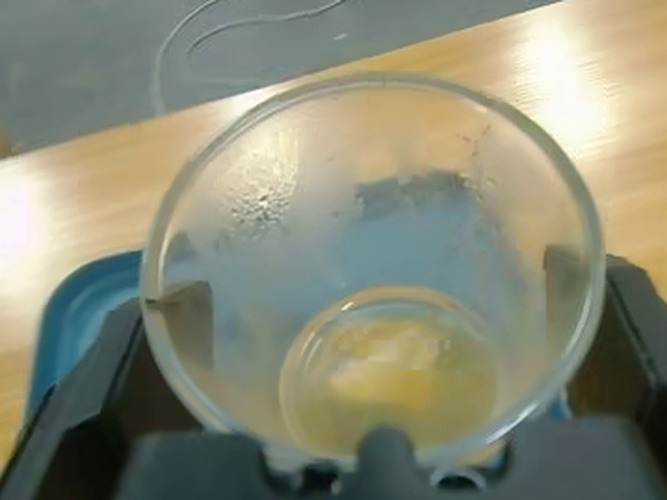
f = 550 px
far object the blue tray @ column 71, row 322 vs point column 181, row 469 = The blue tray @ column 71, row 322.
far object point column 651, row 242 vs point column 125, row 246 = Point column 125, row 246.
far object point column 56, row 231 vs point column 56, row 64 = Point column 56, row 64.
far object point column 52, row 283 vs point column 240, row 60 = Point column 240, row 60.
